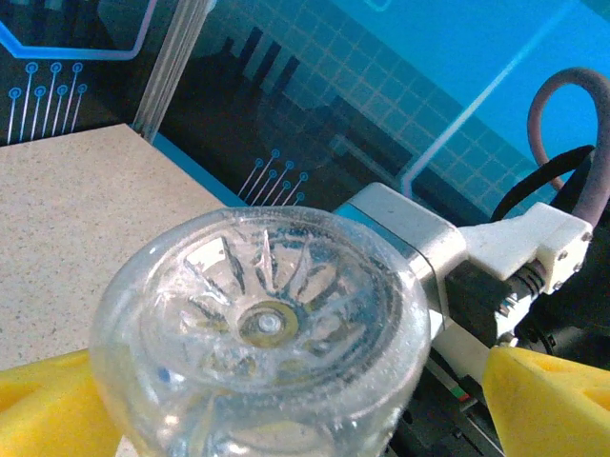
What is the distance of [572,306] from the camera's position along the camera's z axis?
15.7cm

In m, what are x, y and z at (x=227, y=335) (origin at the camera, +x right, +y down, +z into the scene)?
(-0.015, 0.021, 0.074)

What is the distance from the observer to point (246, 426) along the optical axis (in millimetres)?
61

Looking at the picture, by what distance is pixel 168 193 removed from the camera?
0.68 meters

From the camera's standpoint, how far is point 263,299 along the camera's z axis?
0.08 meters

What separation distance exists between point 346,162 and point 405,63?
196mm

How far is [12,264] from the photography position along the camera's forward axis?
43.6cm

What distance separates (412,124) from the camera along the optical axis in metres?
0.64

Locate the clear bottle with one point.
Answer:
(262, 325)

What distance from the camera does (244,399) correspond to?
62 millimetres

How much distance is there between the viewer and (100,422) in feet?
0.26

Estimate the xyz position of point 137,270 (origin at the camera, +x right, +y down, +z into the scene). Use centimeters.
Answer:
(-3.5, 0.9, 7.8)

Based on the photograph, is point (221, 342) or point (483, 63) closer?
point (221, 342)

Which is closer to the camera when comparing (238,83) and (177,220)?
(177,220)

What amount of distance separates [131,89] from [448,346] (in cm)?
75.7

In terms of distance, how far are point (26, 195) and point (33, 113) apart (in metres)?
0.14

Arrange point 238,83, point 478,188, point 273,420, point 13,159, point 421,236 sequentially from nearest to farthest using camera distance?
1. point 273,420
2. point 421,236
3. point 13,159
4. point 478,188
5. point 238,83

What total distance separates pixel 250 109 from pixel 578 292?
667mm
